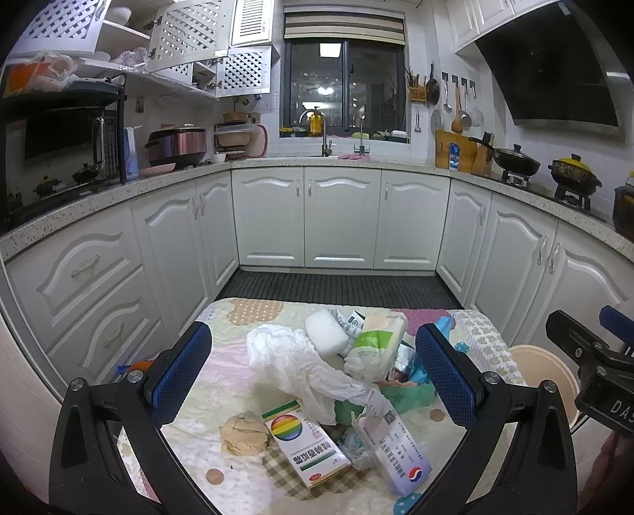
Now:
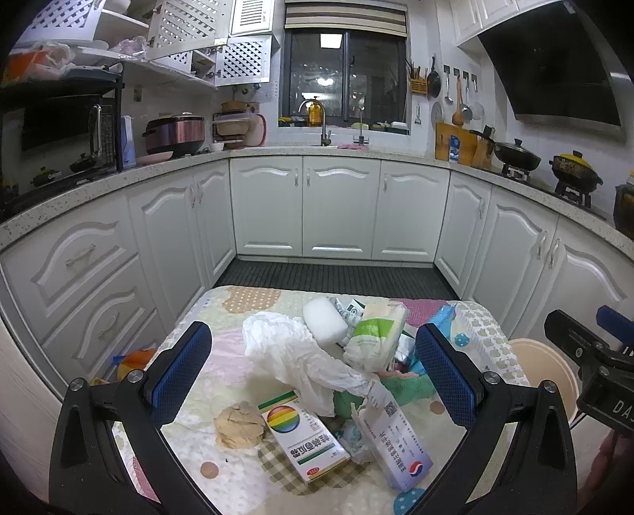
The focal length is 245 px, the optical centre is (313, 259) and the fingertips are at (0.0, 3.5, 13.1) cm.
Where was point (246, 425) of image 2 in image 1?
[251, 434]
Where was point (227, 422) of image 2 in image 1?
[232, 430]
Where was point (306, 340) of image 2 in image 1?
[308, 352]
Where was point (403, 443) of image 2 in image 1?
[403, 449]
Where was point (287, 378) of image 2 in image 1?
[290, 388]
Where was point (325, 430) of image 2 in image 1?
[327, 438]
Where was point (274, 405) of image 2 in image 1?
[277, 414]
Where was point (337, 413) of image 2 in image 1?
[338, 421]
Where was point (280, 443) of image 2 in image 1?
[284, 450]
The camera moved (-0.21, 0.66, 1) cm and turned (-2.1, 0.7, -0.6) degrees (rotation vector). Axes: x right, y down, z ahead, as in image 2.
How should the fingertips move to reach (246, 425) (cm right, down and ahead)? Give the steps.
Match in image 1: (251, 434)
Lens distortion: too large to triangulate
Depth ≈ 19.1 cm
Right of the camera ≈ -6.6 cm
Down from the camera ≈ 16.3 cm
From the fingertips = (right, down, depth) - fingertips = (-6.6, 16.3, 19.1) - (0.0, 3.5, 13.1) = (-6.6, 12.8, 6.0) cm
Between the fingers? no
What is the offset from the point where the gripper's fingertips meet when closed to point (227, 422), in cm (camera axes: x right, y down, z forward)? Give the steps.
Match in image 1: (232, 430)
Lens distortion: too large to triangulate
Depth ≈ 19.0 cm
Right of the camera ≈ -8.5 cm
Down from the camera ≈ 16.0 cm
From the fingertips = (right, down, depth) - fingertips = (-8.5, 16.0, 19.0) - (0.0, 3.5, 13.1) = (-8.5, 12.5, 5.9) cm
Between the fingers? no
